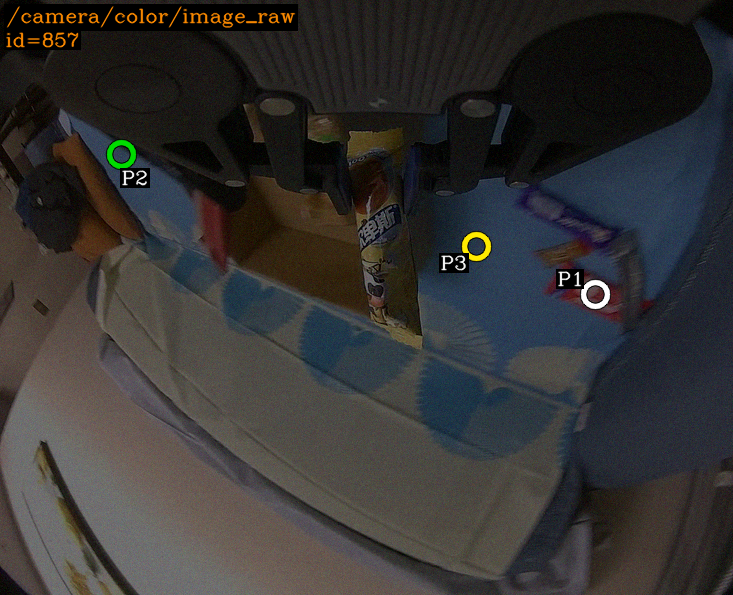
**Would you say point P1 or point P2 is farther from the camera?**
point P2

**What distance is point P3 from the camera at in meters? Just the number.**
0.420

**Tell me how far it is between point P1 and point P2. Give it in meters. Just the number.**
1.112

